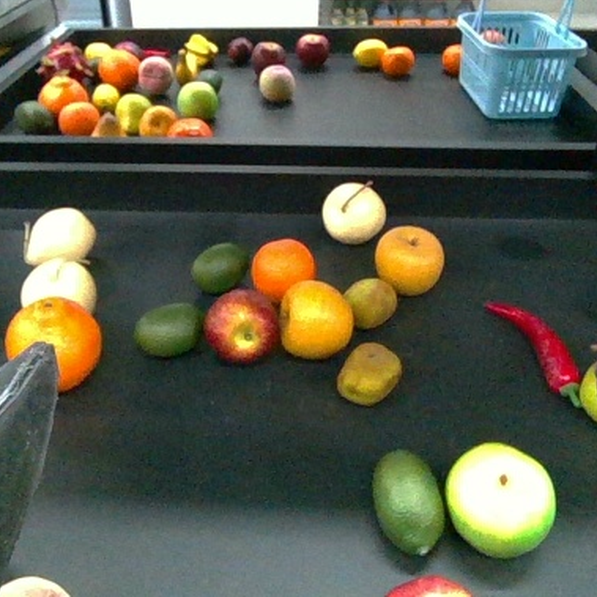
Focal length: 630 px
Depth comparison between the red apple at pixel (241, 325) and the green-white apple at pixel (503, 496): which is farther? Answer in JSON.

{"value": "red apple"}

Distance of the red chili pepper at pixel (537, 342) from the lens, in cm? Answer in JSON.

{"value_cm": 70.5}

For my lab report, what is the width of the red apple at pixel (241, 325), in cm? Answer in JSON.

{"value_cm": 8.0}

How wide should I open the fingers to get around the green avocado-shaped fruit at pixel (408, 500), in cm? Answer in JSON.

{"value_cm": 5.6}

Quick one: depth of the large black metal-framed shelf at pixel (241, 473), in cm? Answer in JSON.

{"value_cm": 57.6}

